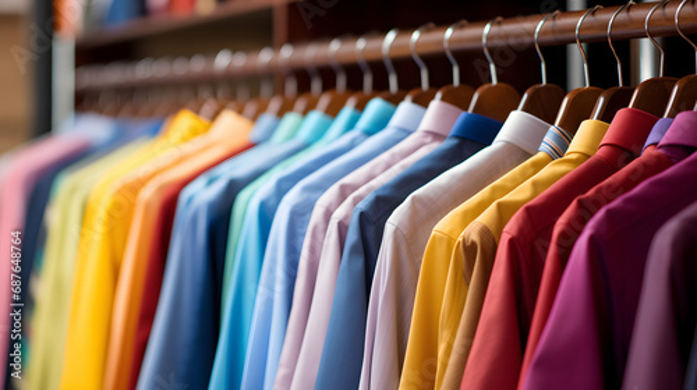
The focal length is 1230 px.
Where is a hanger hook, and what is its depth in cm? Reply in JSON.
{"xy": [580, 46], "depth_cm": 140.5}
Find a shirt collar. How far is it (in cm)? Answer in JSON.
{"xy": [523, 131], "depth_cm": 137.7}
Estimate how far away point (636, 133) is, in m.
1.262
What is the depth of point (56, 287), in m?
1.877
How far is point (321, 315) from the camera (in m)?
1.381
